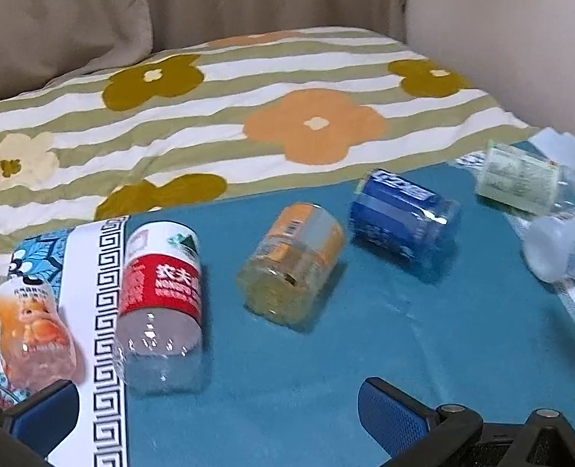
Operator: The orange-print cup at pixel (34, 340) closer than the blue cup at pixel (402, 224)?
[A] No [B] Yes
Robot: B
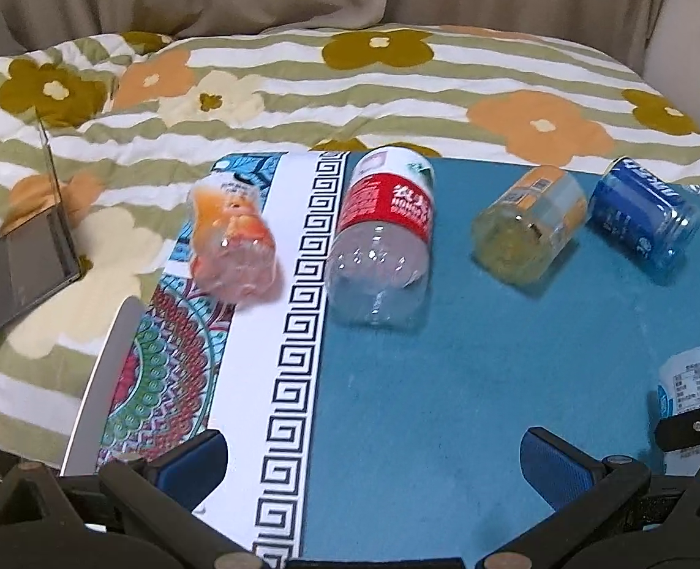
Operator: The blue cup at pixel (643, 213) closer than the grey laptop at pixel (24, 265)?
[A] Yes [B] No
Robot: A
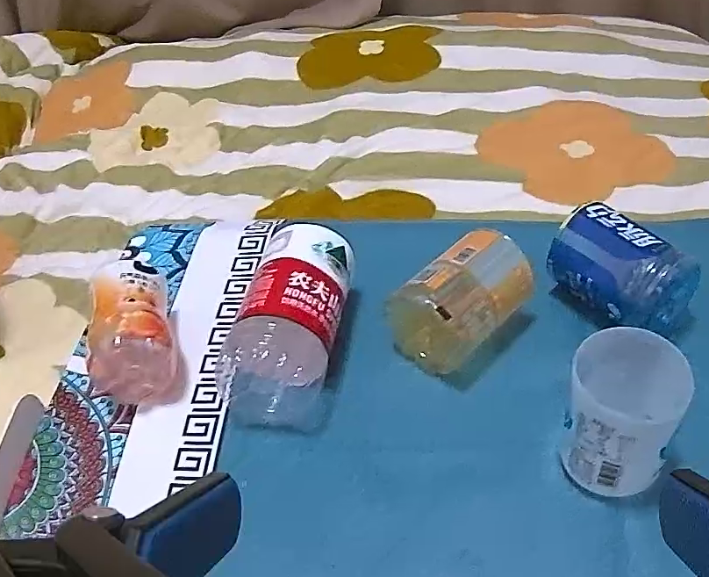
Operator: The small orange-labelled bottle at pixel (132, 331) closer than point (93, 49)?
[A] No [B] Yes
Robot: B
